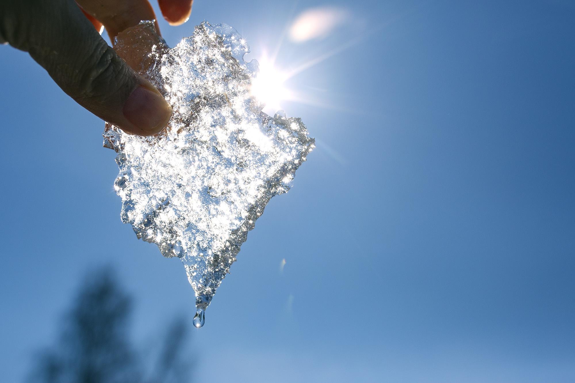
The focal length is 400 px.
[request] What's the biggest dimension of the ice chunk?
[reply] roughly 11.8 cm
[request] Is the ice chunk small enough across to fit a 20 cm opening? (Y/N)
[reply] Y
